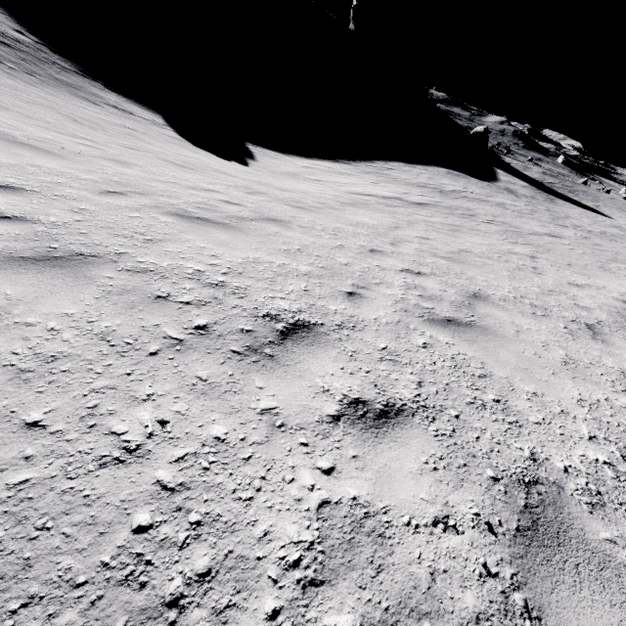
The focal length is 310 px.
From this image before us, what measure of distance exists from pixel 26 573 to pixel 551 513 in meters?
2.72

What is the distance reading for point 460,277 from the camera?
6.46 m

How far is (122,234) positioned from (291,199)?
6.60m

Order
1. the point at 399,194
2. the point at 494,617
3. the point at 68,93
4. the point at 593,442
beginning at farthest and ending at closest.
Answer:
the point at 399,194
the point at 68,93
the point at 593,442
the point at 494,617

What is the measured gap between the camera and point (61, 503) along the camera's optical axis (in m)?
1.33

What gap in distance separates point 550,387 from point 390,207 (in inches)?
492

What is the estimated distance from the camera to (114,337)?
2.18 meters

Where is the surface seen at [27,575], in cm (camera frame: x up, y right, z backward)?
(-95, -103, -113)

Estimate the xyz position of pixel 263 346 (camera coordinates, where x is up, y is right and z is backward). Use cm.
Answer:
(-28, -41, -262)

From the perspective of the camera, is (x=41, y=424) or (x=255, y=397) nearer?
(x=41, y=424)

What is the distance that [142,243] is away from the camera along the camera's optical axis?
3611mm

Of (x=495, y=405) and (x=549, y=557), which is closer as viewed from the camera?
(x=549, y=557)

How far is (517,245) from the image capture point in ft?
40.2

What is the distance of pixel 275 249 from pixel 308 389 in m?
2.94

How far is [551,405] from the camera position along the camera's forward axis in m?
3.09

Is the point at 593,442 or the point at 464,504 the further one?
the point at 593,442

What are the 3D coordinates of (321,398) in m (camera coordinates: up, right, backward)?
(-0.63, 0.06, -2.32)

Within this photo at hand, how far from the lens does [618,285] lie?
9992mm

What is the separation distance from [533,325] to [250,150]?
20.6 meters

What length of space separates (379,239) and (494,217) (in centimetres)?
1414

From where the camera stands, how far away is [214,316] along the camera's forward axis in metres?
2.74

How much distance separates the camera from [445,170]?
3647 centimetres

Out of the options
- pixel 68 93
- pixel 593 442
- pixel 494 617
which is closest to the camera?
pixel 494 617
